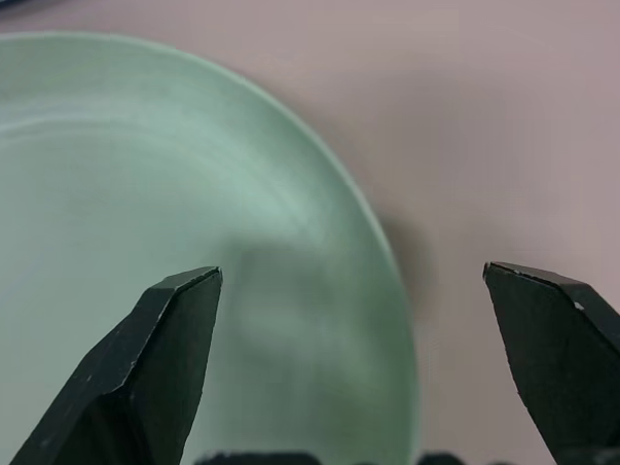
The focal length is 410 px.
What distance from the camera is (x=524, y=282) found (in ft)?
0.287

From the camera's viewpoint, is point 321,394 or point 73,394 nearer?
point 73,394

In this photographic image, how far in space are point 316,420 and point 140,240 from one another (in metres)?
0.074

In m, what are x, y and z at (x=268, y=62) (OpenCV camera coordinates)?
(-0.014, -0.057, 0.134)

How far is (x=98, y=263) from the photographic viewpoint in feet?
0.396

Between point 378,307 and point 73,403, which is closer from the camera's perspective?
point 73,403

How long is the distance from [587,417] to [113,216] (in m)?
0.128

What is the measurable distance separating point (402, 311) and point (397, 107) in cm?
6.7

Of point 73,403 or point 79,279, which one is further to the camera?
point 79,279

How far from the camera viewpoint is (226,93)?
0.118 meters

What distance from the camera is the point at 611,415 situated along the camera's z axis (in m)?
0.065

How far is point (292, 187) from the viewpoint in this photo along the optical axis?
0.398 ft

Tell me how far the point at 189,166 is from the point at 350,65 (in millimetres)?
63

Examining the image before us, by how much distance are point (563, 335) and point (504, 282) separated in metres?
0.022

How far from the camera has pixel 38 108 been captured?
4.83 inches

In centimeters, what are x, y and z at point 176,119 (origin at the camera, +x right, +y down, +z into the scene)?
(-4.1, -3.5, 12.3)

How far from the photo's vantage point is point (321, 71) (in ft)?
0.444

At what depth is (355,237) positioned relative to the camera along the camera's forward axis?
4.64 inches

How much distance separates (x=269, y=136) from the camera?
12.0 centimetres

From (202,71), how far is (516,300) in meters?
0.102

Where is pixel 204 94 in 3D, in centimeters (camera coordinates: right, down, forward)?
(-3.1, -4.1, 11.9)
